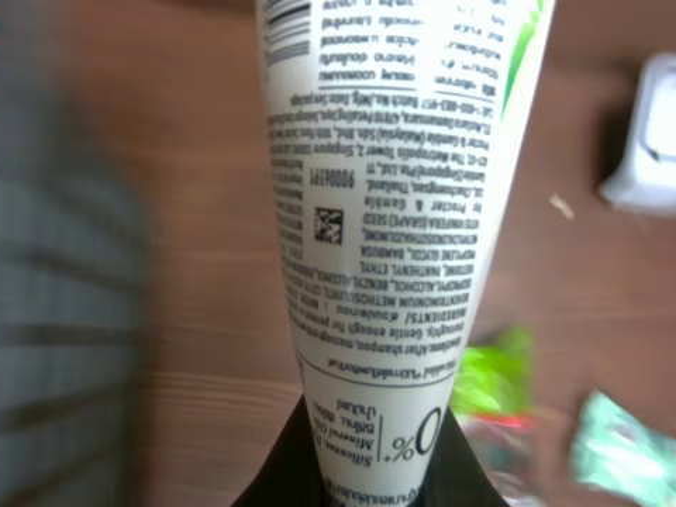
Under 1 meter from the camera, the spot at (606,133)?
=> Yes.
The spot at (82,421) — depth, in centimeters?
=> Approximately 39.7 centimeters.
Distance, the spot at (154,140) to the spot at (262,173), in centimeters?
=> Approximately 11.3 centimeters.
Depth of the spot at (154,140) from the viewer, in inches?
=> Approximately 18.4 inches.
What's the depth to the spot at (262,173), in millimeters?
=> Approximately 464 millimeters.
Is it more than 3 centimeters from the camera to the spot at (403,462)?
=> Yes.
